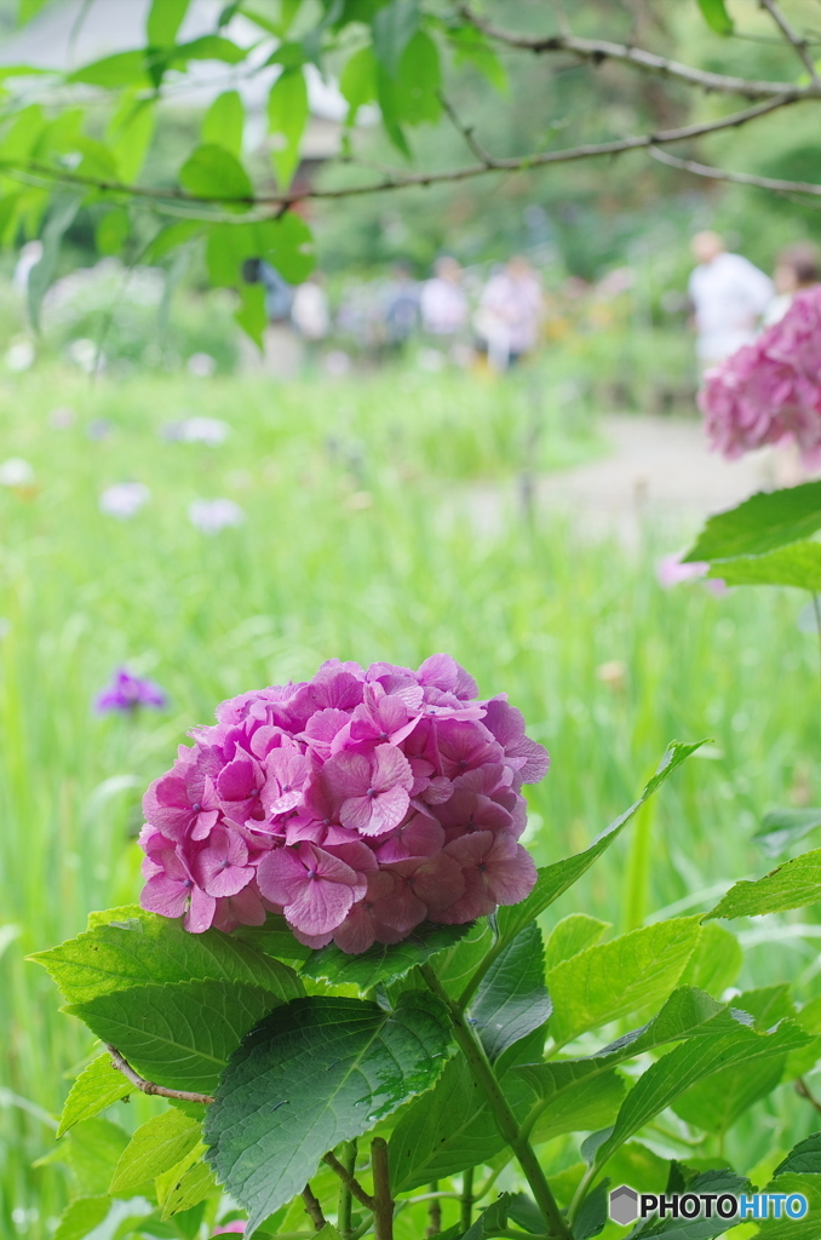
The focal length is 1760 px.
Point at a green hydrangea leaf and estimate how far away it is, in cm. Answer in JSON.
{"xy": [316, 1088], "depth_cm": 66.8}
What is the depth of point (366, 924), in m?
0.691
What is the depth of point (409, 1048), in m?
0.675
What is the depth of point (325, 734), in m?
0.718
